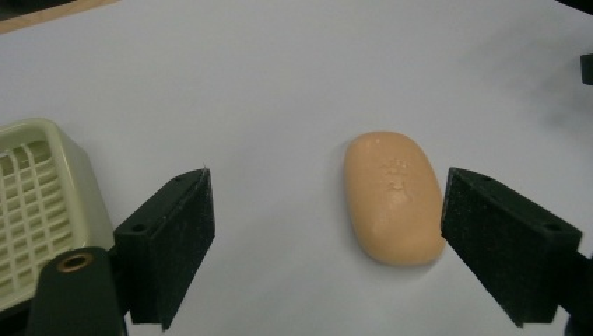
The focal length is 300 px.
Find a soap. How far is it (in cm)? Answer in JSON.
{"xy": [395, 195], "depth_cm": 17.4}
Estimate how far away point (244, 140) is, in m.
0.23
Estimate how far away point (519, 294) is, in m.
0.07
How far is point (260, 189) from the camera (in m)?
0.20
